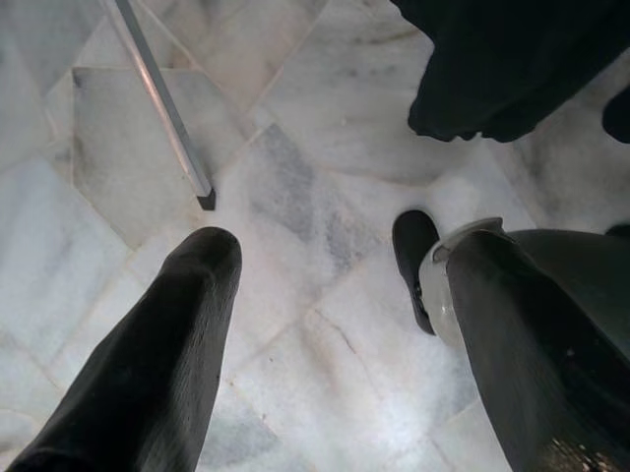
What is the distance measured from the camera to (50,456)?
6.9 centimetres

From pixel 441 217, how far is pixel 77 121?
2.028 feet

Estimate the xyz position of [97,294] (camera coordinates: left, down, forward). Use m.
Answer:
(0.375, 0.097, 0.682)

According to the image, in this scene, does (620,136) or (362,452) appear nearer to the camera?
(620,136)

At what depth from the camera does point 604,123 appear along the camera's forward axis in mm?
544

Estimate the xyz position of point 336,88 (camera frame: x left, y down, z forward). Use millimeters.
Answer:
(-34, -228, 594)

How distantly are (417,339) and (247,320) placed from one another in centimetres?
27.1

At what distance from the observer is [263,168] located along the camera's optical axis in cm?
62.0

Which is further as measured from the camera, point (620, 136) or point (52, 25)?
point (52, 25)

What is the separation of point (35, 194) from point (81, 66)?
23.5 cm

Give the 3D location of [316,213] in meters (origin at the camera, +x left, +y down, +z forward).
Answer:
(-0.004, -0.039, 0.613)

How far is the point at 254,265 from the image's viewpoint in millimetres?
634

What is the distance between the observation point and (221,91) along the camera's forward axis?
0.62m

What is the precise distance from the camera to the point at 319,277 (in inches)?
24.38

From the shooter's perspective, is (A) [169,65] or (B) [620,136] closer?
(B) [620,136]

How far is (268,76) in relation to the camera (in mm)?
607

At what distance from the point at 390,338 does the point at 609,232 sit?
0.35 metres

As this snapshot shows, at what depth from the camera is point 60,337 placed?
27.75 inches

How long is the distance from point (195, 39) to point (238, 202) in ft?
0.87

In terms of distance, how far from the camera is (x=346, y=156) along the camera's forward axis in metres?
0.60

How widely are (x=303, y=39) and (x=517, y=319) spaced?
616 mm
